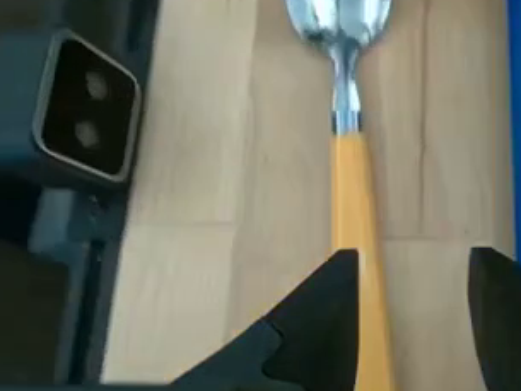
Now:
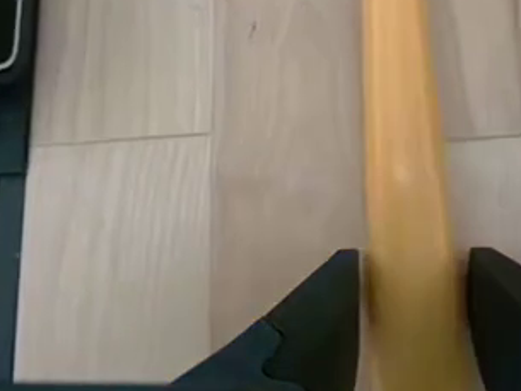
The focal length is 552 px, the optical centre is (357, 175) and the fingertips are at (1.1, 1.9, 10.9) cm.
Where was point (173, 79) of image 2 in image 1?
[215, 189]
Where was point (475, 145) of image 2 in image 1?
[395, 243]
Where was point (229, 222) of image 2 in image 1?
[241, 281]
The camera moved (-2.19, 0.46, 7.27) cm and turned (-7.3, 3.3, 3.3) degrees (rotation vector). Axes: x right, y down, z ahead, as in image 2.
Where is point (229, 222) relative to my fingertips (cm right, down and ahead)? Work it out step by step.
In image 1: (241, 281)
Lens distortion: small
Corrected for the turn = (241, 281) rotated by (7.3, -3.3, -3.3) degrees = (214, 218)
Disparity in x = 214 − 229 = -15 px
Pixels from centre = 214 − 357 = -143 px
Depth = (focal length × move right − pixels from centre × move ahead) / disparity = (552 × (-2.19) − (-143) × 7.27) / (-15) = (-1208.88 − (-1039.61)) / (-15) = -169.27 / (-15) = 11.3 cm
Right of the camera = (x − centre x) × depth / focal length = (229 − 357) × 11.3 / 552 = -2.6 cm
Down from the camera = (y − centre y) × depth / focal length = (222 − 175) × 11.3 / 552 = 1.0 cm
Offset = (right, down, depth) − fingertips = (-2.6, 1.0, 11.3) − (1.1, 1.9, 10.9) = (-3.7, -0.9, 0.4) cm
Between the fingers? maybe
